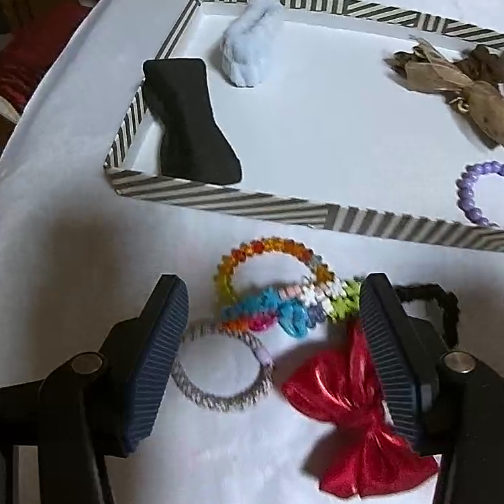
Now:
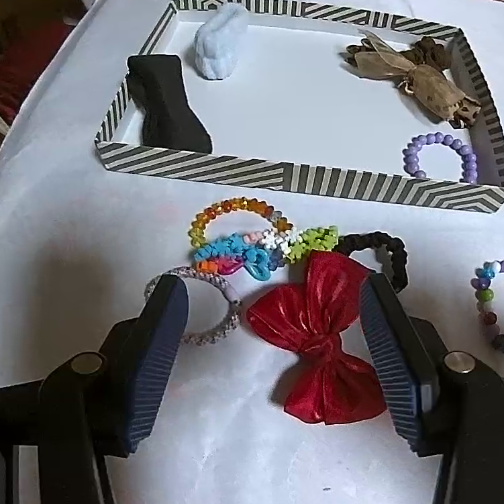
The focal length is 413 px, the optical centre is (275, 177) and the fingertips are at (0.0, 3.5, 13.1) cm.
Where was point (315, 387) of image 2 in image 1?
[353, 462]
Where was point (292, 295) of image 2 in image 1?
[333, 363]
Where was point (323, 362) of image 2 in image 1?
[363, 437]
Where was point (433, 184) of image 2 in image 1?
[493, 232]
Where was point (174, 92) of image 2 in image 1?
[197, 107]
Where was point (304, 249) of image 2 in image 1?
[348, 308]
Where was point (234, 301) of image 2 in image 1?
[266, 364]
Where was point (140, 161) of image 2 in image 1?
[157, 190]
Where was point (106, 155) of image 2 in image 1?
[117, 181]
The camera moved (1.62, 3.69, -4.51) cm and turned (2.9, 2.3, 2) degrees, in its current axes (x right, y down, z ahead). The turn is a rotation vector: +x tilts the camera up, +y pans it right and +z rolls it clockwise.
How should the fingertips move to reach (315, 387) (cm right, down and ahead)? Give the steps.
Same point in image 1: (353, 462)
Lens distortion: too large to triangulate
Estimated depth ≈ 21.2 cm
Right of the camera ≈ 2.3 cm
Down from the camera ≈ 11.9 cm
Offset = (right, down, depth) − fingertips = (2.3, 11.9, 21.2) − (0.0, 3.5, 13.1) = (2.3, 8.4, 8.1) cm
Between the fingers? no
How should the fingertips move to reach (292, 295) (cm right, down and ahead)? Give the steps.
Same point in image 1: (333, 363)
Lens distortion: too large to triangulate
Estimated depth ≈ 24.6 cm
Right of the camera ≈ 1.0 cm
Down from the camera ≈ 7.2 cm
Offset = (right, down, depth) − fingertips = (1.0, 7.2, 24.6) − (0.0, 3.5, 13.1) = (1.0, 3.7, 11.5) cm
Between the fingers? no
